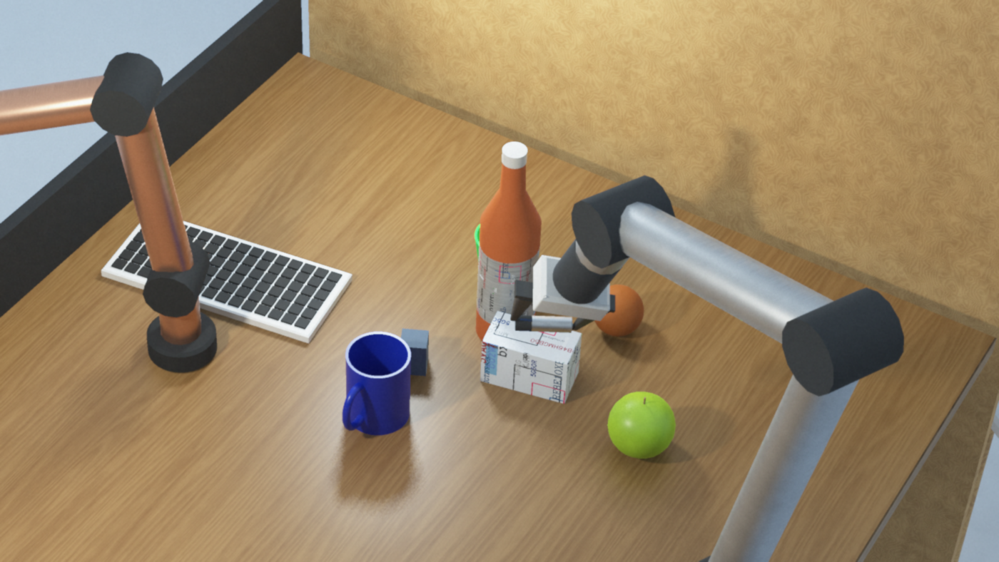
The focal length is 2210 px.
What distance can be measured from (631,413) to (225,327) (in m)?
0.55

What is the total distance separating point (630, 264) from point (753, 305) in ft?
2.92

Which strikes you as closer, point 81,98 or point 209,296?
point 81,98

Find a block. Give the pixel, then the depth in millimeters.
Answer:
(417, 349), 2755 millimeters

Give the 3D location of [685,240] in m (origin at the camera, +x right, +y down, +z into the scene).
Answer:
(0.183, -0.040, 2.177)

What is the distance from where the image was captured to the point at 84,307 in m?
2.85

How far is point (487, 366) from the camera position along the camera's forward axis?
2.76 metres

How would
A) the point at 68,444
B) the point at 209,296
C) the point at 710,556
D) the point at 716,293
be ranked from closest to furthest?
the point at 716,293 < the point at 710,556 < the point at 68,444 < the point at 209,296

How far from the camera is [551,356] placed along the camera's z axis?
2719 mm

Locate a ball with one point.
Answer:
(624, 312)

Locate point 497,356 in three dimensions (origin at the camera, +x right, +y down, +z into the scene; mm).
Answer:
(-2, 94, 2743)

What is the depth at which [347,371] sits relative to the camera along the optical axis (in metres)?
2.67

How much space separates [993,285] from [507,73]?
0.75 m

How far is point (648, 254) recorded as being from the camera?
7.271ft

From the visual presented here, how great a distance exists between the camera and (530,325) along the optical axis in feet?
8.28

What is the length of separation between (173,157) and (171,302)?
0.42 meters

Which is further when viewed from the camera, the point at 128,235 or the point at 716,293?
the point at 128,235

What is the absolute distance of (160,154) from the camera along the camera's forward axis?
101.32 inches

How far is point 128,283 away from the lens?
288.2cm
